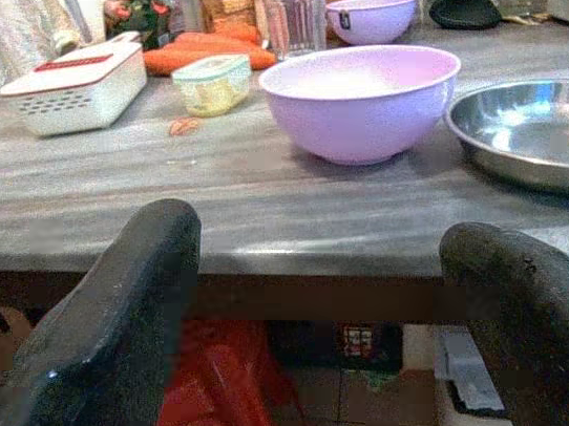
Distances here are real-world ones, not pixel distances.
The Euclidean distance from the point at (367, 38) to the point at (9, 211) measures 52.2 cm.
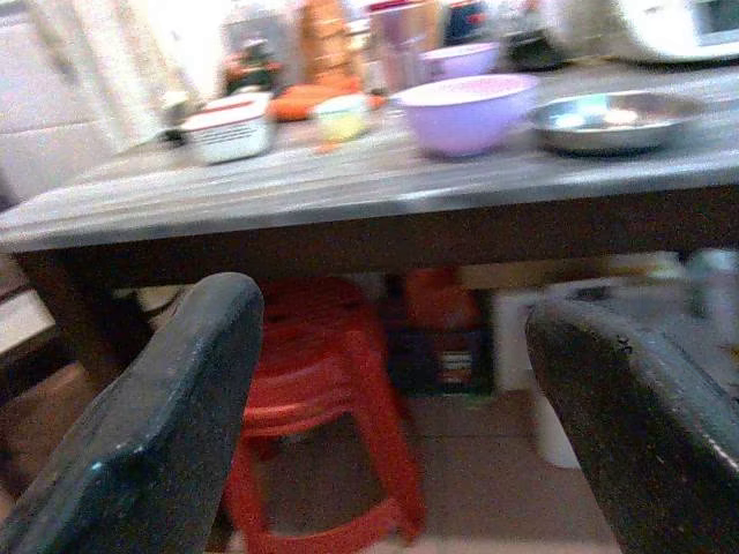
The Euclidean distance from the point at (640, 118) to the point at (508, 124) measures 14.4 cm.
